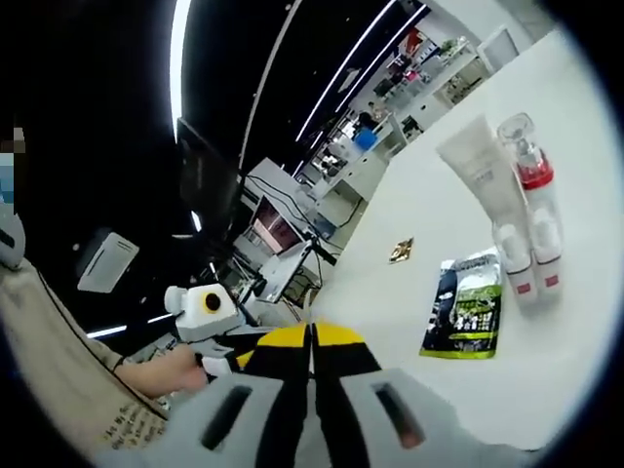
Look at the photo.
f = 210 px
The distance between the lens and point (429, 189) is 50.5 cm.
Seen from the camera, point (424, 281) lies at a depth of 31.2 cm.
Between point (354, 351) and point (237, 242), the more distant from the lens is point (237, 242).
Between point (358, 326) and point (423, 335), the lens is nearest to point (423, 335).
